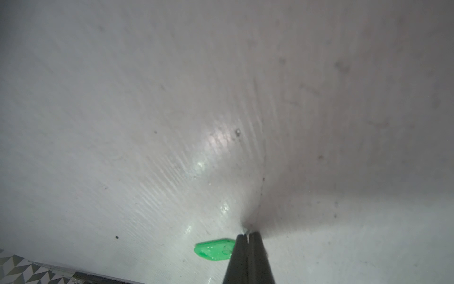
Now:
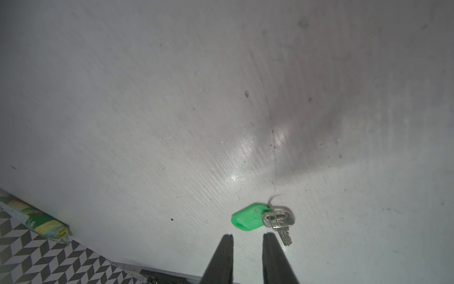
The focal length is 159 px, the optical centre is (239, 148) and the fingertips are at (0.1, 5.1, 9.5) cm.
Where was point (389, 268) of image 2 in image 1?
out of view
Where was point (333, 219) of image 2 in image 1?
[309, 262]
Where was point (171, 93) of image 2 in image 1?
[120, 107]
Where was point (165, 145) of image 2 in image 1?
[108, 165]
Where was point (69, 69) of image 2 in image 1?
out of view
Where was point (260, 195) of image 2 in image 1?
[233, 233]
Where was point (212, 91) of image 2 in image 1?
[187, 117]
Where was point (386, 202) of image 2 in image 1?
[365, 257]
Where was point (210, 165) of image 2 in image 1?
[174, 196]
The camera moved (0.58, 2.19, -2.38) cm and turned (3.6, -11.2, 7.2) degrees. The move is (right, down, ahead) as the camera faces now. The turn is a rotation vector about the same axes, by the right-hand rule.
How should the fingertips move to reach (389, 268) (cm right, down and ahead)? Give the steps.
In image 1: out of view, so can't triangulate
Depth by eye ≈ 13.1 cm
Right of the camera ≈ 12.4 cm
Down from the camera ≈ 9.3 cm
From the fingertips = (right, down, depth) − fingertips = (12.4, 9.3, 13.1) − (0.1, 5.1, 9.5) = (12.3, 4.2, 3.6) cm
Is that point where the fingertips would close? no
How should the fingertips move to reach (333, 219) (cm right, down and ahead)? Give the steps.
In image 1: (309, 262)
Lens distortion: small
Corrected for the turn = (309, 262) rotated by (-3.6, 11.2, -7.2) degrees = (373, 281)
Shift in y = 281 − 219 = 62 px
Pixels from centre = 281 − 148 = 133 px
Depth = (focal length × move down − pixels from centre × move ahead) / shift = (159 × 2.19 − 133 × (-2.38)) / 62 = (348.21 − (-316.54)) / 62 = 664.75 / 62 = 10.7 cm
Right of the camera ≈ 6.3 cm
Down from the camera ≈ 4.4 cm
From the fingertips = (right, down, depth) − fingertips = (6.3, 4.4, 10.7) − (0.1, 5.1, 9.5) = (6.2, -0.7, 1.2) cm
Is that point where the fingertips would close? no
